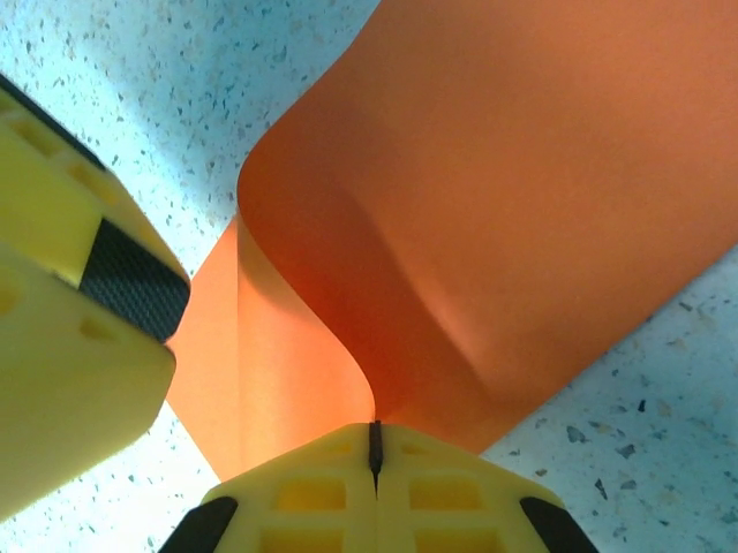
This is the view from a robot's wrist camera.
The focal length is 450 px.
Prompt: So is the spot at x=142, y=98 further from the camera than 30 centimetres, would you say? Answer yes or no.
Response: No

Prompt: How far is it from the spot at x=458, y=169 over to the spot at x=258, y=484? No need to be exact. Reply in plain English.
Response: Around 8 centimetres.

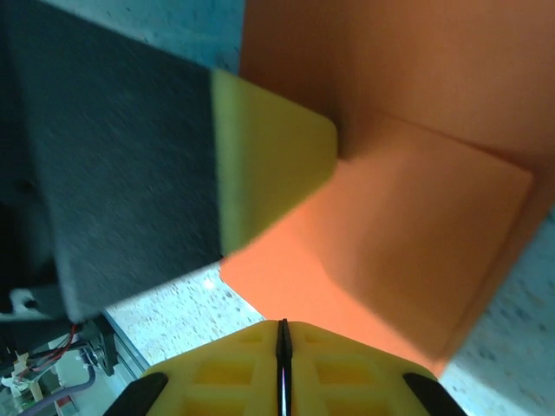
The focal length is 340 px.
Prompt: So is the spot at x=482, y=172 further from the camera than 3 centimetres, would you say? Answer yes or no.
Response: Yes

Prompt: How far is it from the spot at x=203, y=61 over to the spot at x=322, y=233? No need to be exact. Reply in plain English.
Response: Around 8 centimetres.

